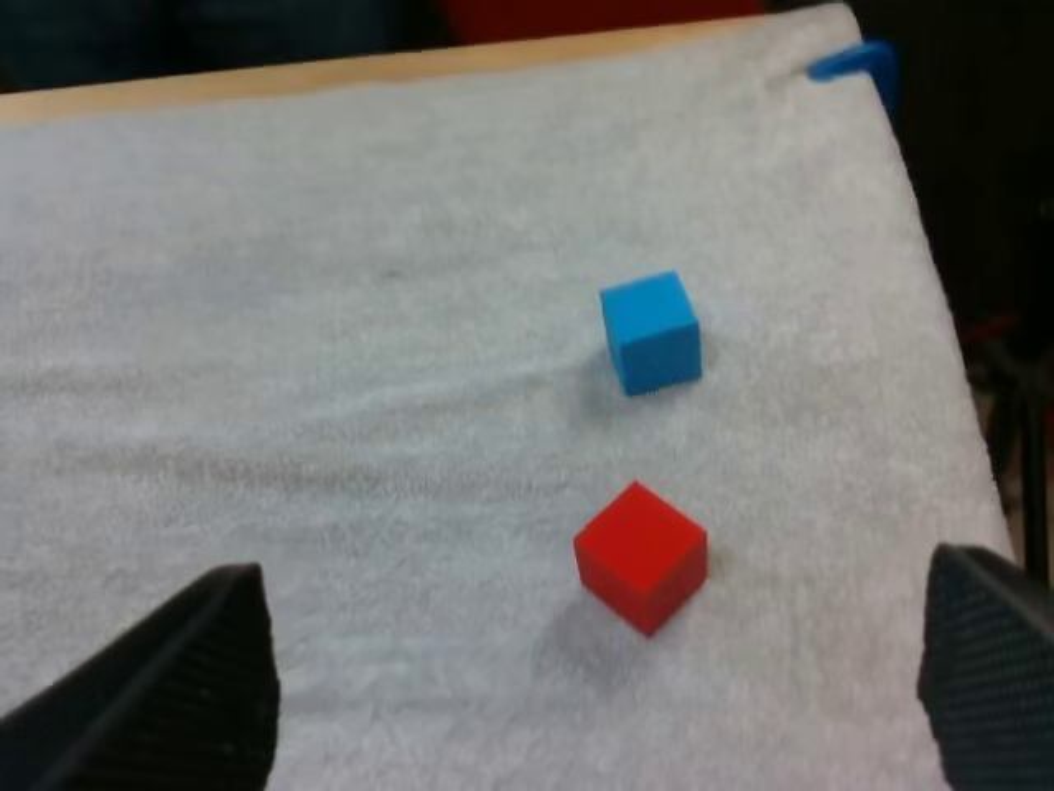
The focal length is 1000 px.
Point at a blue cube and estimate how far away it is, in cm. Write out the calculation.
Position in the image: (649, 317)
Edges: (638, 281), (666, 384)
Apparent span = √((666 − 638)² + (384 − 281)²) = 107 px
Actual span ≈ 5.3 cm
Depth = focal length × actual span / apparent span = 1000 × 5.3 / 107 = 49.5 cm
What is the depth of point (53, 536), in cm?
49.6
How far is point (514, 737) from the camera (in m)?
0.40
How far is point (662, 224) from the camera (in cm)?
58.1
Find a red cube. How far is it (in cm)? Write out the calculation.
Position in the image: (643, 551)
Edges: (598, 516), (687, 595)
Apparent span = √((687 − 598)² + (595 − 516)²) = 119 px
Actual span ≈ 5.0 cm
Depth = focal length × actual span / apparent span = 1000 × 5.0 / 119 = 42.0 cm
